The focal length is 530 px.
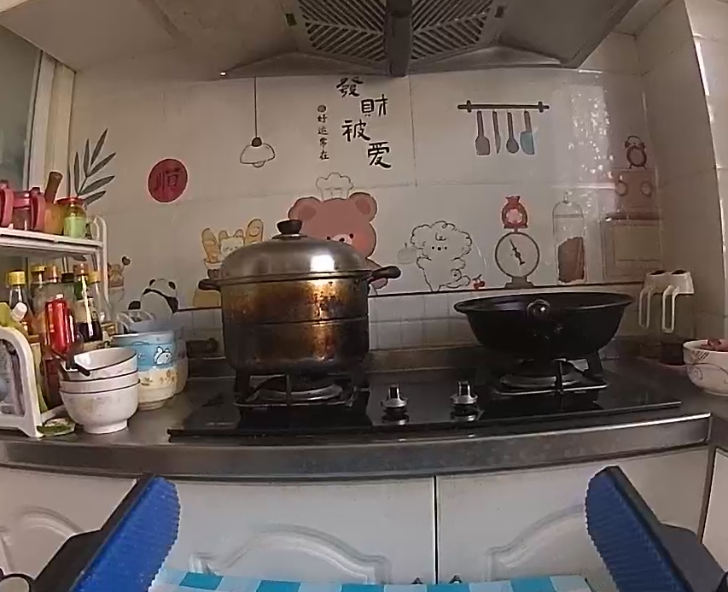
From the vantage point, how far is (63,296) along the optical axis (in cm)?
84.9

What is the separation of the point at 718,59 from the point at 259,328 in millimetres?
1076

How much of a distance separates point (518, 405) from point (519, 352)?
123mm

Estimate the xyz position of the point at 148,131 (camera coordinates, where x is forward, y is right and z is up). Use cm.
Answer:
(118.5, -53.6, 41.3)

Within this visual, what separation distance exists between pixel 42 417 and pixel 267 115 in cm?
81.9

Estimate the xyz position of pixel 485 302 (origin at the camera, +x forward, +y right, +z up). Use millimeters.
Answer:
(942, 221, -11)

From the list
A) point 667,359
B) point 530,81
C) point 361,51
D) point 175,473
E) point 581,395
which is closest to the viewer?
point 175,473

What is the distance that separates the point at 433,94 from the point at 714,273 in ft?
2.420

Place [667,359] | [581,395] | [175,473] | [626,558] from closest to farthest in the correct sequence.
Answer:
[626,558] → [175,473] → [581,395] → [667,359]

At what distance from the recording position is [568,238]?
114.4 centimetres

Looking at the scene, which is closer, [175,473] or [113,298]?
[175,473]

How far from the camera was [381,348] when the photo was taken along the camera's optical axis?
3.815 feet

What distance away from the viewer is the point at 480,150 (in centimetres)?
115.0

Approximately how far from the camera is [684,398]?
67.8cm

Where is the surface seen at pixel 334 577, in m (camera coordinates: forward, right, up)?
(0.648, -0.044, -0.384)

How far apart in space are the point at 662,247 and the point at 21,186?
156.0cm

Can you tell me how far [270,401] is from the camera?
2.733 ft

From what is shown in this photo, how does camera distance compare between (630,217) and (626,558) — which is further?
(630,217)

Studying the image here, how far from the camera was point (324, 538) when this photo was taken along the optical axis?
648mm

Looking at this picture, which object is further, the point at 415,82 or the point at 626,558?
the point at 415,82

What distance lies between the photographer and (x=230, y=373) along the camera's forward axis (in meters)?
1.140

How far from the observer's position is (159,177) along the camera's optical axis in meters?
1.186

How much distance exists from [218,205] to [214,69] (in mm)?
328
